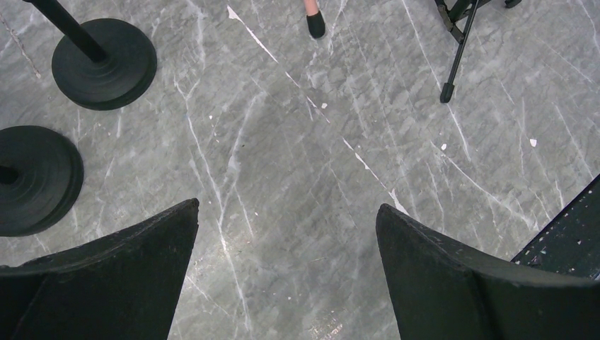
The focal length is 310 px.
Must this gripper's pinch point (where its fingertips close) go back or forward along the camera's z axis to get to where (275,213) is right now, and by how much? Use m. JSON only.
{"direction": "forward", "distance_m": 0.170}

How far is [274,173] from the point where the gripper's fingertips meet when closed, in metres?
0.18

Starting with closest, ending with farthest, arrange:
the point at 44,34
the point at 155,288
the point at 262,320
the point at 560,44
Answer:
the point at 155,288
the point at 262,320
the point at 44,34
the point at 560,44

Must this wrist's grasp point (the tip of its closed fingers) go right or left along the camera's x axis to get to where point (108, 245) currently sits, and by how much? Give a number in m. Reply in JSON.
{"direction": "left", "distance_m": 0.050}

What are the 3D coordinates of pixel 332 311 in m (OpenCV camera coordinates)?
(0.033, 0.137, 0.300)

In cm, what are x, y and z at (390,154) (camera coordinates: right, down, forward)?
(10.1, -1.9, 33.9)

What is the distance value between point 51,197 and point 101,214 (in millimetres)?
47

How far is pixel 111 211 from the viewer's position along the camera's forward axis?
1.030 feet

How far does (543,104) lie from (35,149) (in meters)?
0.56

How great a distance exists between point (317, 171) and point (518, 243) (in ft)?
0.74

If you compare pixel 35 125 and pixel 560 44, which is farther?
pixel 560 44

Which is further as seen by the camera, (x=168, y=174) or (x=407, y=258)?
(x=168, y=174)

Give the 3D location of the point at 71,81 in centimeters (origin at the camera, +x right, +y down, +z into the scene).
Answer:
(-24.6, -9.8, 32.6)

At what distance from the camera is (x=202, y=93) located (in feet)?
1.14

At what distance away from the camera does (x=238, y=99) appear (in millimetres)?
347

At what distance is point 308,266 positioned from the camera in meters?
0.31

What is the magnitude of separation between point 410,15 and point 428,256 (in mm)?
380

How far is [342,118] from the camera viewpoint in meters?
0.35

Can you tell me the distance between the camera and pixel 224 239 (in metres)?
0.31

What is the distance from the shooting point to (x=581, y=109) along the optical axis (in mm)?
360

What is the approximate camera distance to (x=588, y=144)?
35.0cm

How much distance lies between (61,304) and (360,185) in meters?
0.29

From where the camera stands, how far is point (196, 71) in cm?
35.3

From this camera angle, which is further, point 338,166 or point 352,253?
point 338,166

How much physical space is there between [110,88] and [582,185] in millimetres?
534

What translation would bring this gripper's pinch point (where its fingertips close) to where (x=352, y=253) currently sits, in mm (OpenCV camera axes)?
(60, 67, 164)

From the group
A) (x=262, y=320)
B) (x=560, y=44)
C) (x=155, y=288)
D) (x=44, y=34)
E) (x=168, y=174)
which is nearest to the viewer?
(x=155, y=288)
